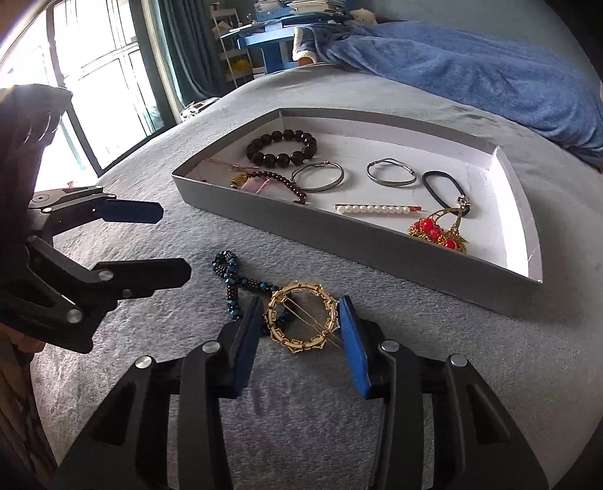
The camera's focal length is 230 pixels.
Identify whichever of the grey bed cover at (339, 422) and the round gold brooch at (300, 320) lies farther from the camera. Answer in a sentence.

Of the pair the grey bed cover at (339, 422) and the round gold brooch at (300, 320), the one farther out is the round gold brooch.

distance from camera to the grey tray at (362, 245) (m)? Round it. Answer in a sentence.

From where the picture was taken, the grey tray at (362, 245) is about 0.12 metres away.

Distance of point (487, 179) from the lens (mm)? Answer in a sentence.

Point (487, 179) is at a depth of 177 millimetres.

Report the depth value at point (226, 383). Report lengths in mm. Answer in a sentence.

The z-distance from the camera to point (226, 383) is 63 millimetres.

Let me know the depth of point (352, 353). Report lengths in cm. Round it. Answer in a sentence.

In this image, the depth of point (352, 353) is roughly 9 centimetres.

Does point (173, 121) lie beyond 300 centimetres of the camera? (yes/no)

No.

